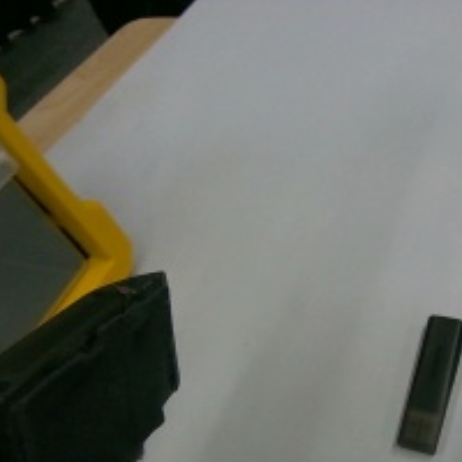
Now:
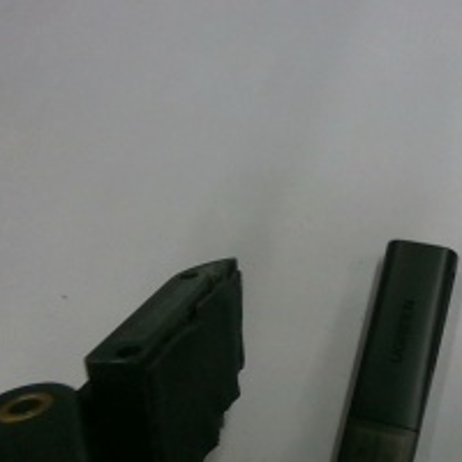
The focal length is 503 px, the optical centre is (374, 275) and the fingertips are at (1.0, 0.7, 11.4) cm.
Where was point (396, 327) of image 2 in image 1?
[432, 360]
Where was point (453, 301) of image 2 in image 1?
out of view
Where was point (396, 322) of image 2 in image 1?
[432, 358]
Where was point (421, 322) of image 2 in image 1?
[446, 358]
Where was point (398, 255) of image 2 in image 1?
[434, 323]
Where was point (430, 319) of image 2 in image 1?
[451, 357]
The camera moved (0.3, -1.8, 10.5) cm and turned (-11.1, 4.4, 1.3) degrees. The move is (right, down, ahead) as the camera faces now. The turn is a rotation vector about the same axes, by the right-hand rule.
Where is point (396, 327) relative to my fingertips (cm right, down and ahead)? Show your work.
Same point in image 1: (432, 360)
Lens distortion: small
Corrected for the turn = (432, 360) rotated by (11.1, -4.4, -1.3) degrees = (393, 261)
Disparity in y = 261 - 327 = -66 px
Pixels from centre = 261 - 275 = -14 px
Depth = (focal length · move down - pixels from centre · move ahead) / disparity = (503 · (-1.8) - (-14) · 10.5) / (-66) = (-905.4 - (-147)) / (-66) = -758.4 / (-66) = 11.5 cm
Right of the camera = (x - centre x) · depth / focal length = (396 - 374) · 11.5 / 503 = 0.5 cm
Down from the camera = (y - centre y) · depth / focal length = (327 - 275) · 11.5 / 503 = 1.2 cm
From the fingertips = (right, down, depth) - fingertips = (0.5, 1.2, 11.5) - (1.0, 0.7, 11.4) = (-0.5, 0.5, 0.1) cm
Between the fingers? yes
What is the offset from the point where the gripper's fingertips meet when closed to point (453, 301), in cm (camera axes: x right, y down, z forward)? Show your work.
Same point in image 1: out of view, so can't triangulate
Depth ≈ 12.9 cm
Right of the camera = (x - centre x) · depth / focal length = (453 - 374) · 12.9 / 503 = 2.0 cm
Down from the camera = (y - centre y) · depth / focal length = (301 - 275) · 12.9 / 503 = 0.7 cm
From the fingertips = (right, down, depth) - fingertips = (2.0, 0.7, 12.9) - (1.0, 0.7, 11.4) = (1.0, 0.0, 1.5) cm
Between the fingers? no
